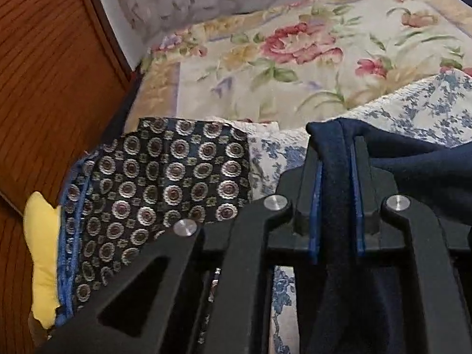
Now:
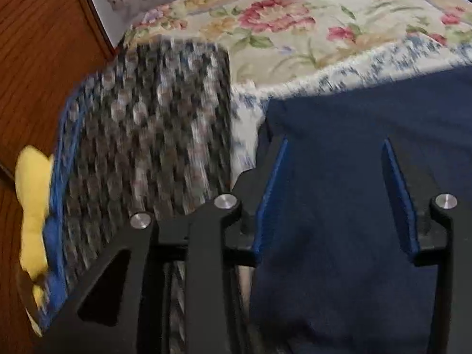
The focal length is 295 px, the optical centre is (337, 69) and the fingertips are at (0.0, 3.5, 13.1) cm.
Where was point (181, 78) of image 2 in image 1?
[190, 172]
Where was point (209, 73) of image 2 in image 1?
[225, 169]
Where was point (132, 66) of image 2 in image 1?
[133, 152]
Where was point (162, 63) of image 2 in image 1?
[168, 153]
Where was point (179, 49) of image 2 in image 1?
[188, 135]
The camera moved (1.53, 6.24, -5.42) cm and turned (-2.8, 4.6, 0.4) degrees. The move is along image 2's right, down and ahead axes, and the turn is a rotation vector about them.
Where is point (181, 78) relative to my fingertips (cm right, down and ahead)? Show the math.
In image 1: (190, 172)
Lens distortion: too large to triangulate
Depth by eye ≈ 24.2 cm
Right of the camera ≈ -14.3 cm
Down from the camera ≈ 0.8 cm
Offset = (right, down, depth) − fingertips = (-14.3, 0.8, 24.2) − (0.0, 3.5, 13.1) = (-14.3, -2.7, 11.1) cm
If I closed now, would that point be between the fingertips? no
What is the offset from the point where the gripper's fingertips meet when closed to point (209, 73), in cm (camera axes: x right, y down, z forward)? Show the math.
In image 1: (225, 169)
Lens distortion: too large to triangulate
Depth by eye ≈ 25.7 cm
Right of the camera ≈ -11.9 cm
Down from the camera ≈ 0.3 cm
Offset = (right, down, depth) − fingertips = (-11.9, 0.3, 25.7) − (0.0, 3.5, 13.1) = (-11.9, -3.2, 12.6) cm
If I closed now, would that point be between the fingertips? no
